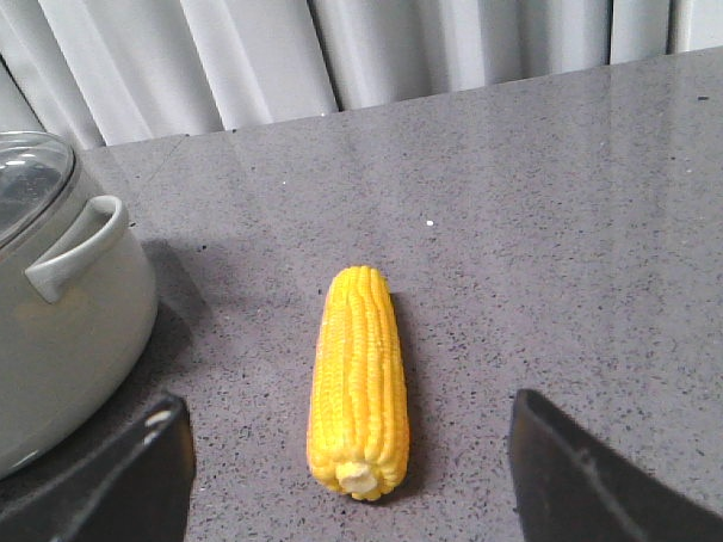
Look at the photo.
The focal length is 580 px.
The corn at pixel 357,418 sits 16.6 centimeters from the gripper's fingertips.
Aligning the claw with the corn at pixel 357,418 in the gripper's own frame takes 0.6 centimeters to the right and 9.1 centimeters down.
